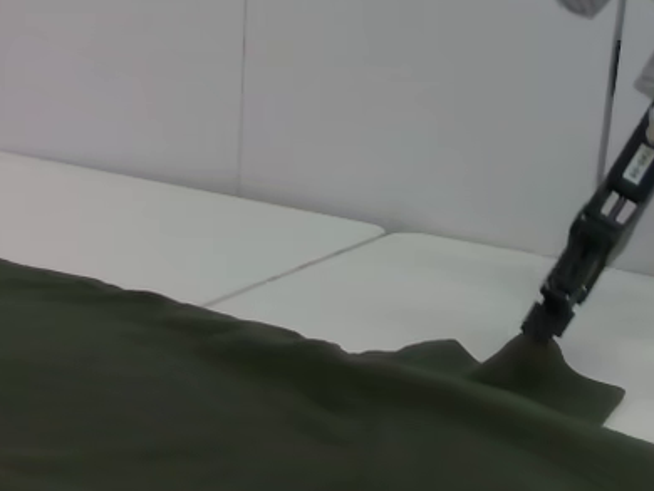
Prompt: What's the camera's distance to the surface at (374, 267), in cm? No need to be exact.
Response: 86

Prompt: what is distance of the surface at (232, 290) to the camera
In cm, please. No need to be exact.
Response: 76

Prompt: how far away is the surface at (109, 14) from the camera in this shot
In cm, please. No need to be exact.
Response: 109

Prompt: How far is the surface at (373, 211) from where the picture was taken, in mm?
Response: 1004

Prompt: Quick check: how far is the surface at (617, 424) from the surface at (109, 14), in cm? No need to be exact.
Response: 74

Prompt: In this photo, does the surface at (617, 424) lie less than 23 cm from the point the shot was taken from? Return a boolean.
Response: false

